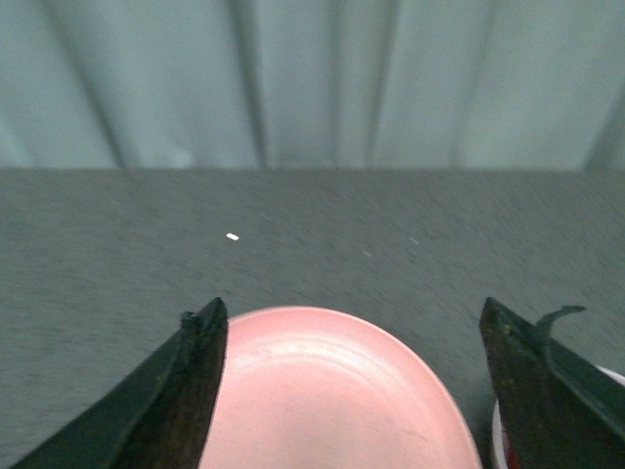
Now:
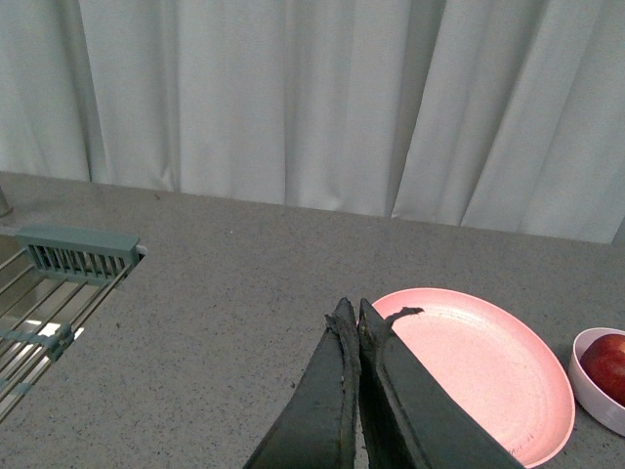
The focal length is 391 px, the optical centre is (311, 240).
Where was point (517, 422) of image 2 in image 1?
out of view
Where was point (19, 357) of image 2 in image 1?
out of view
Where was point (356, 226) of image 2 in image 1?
[214, 190]
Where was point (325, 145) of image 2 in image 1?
[137, 71]
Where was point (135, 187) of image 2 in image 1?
out of view
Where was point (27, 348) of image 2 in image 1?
out of view
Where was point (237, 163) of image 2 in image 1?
[22, 117]
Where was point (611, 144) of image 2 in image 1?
[585, 13]
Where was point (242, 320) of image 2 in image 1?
out of view
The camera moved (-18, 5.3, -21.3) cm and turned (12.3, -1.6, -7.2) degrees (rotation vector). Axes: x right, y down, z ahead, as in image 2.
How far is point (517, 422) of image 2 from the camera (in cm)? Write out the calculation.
Match in image 1: out of view, so can't triangulate
Depth by eye ≈ 38.0 cm
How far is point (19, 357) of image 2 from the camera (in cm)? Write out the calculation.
Match in image 1: out of view, so can't triangulate
Depth by eye ≈ 47.1 cm
